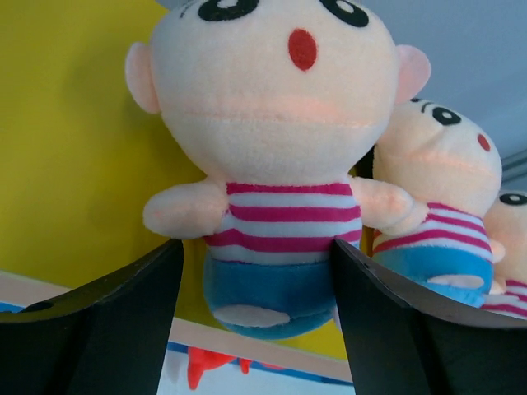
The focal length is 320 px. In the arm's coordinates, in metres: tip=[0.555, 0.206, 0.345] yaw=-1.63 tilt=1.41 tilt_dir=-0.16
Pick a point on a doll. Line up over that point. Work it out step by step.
Doll: pixel (275, 92)
Where the gripper would land: (255, 243)
Offset right in the image ≈ -0.029 m (as if seen from straight overhead; perspective puts the point's pixel right of the landing spot)
Offset up in the image ≈ 0.028 m
Image right, in the arm's axes = (cos(yaw), sin(yaw)) = (cos(-1.63), sin(-1.63)) = (-0.059, -0.998)
Image up, in the arm's axes = (-sin(yaw), cos(yaw)) = (0.998, -0.059)
Move = offset right · image right + offset up · image up = -0.029 · (-0.059, -0.998) + 0.028 · (0.998, -0.059) = (0.030, 0.027) m
Goal = tip + move = (0.555, 0.206) + (0.030, 0.027) = (0.585, 0.233) m
Length of the move = √(0.030² + 0.027²) = 0.040 m
Lined up to begin with (within 0.02 m)? 0.040 ≥ 0.02, so no
